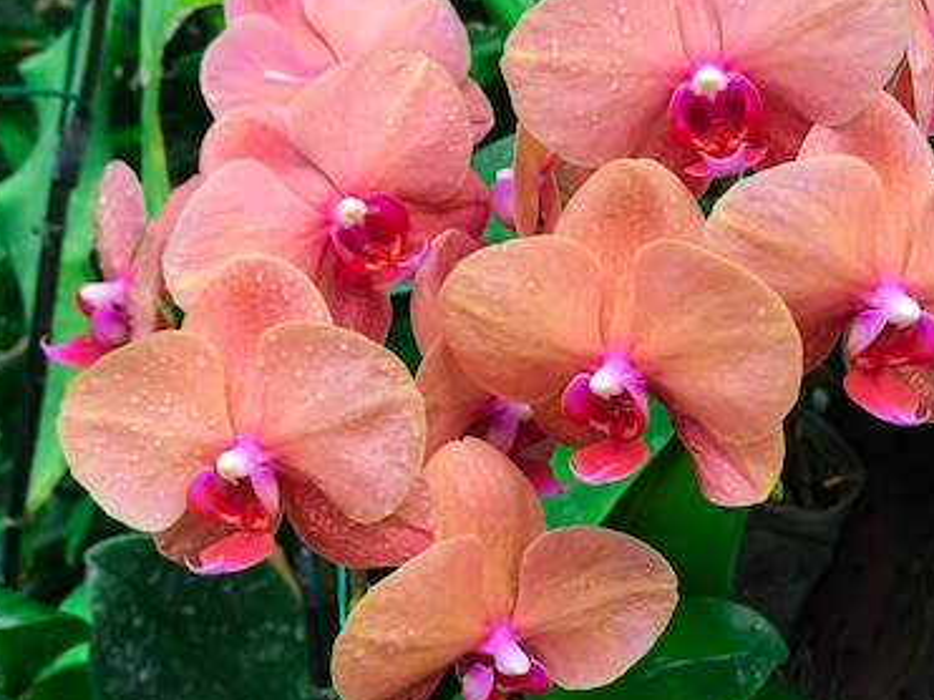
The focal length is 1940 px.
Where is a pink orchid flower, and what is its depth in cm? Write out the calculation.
Pixel: (706, 49)
Opposite edges: (509, 89), (907, 8)
Span in the image = √((907 - 509)² + (89 - 8)²) = 406 px
True span ≈ 8.9 cm
Depth = focal length · true span / span in the image = 1940 · 8.9 / 406 = 42.5 cm
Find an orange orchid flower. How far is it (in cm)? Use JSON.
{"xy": [902, 265], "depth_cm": 41.7}
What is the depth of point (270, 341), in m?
0.413
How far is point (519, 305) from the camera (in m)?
0.407
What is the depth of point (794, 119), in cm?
43.8
